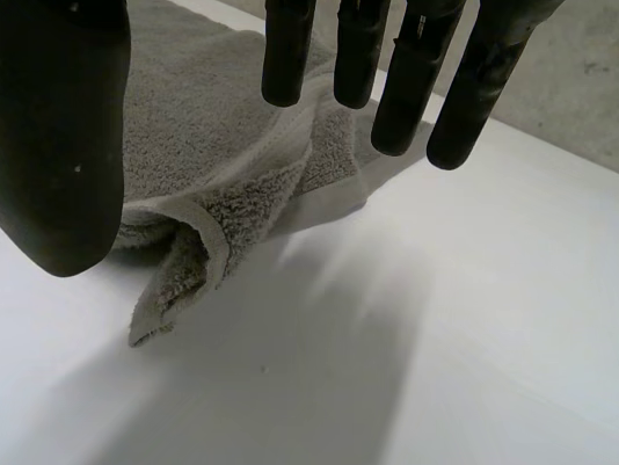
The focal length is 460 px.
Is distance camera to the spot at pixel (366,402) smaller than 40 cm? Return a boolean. true
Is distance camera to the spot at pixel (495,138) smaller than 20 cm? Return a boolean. false
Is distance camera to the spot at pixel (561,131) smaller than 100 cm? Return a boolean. true
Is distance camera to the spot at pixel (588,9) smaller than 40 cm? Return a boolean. false
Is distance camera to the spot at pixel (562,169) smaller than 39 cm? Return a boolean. false
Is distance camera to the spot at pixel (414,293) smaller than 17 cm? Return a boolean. false
